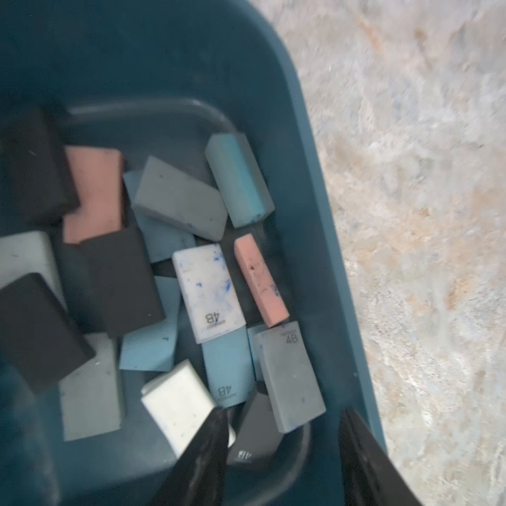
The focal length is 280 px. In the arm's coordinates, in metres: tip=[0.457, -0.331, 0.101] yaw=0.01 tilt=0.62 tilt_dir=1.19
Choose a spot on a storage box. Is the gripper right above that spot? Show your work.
Storage box: at (157, 53)
Spot straight below the gripper: (261, 375)
Error right in the picture ≈ -0.052 m
Error up in the picture ≈ 0.141 m
Picture right, in the arm's axes = (cos(yaw), sin(yaw)) = (cos(0.01), sin(0.01)) = (1.000, 0.010)
Picture up, in the arm's axes = (-sin(yaw), cos(yaw)) = (-0.010, 1.000)
Move = error right · picture right + error up · picture up = -0.052 · (1.000, 0.010) + 0.141 · (-0.010, 1.000) = (-0.053, 0.140) m
Goal = tip + move = (0.457, -0.331) + (-0.053, 0.140) = (0.404, -0.191) m
Length of the move = √((-0.053)² + 0.140²) = 0.150 m
Lined up (within 0.02 m)? 0.150 ≥ 0.02, so no
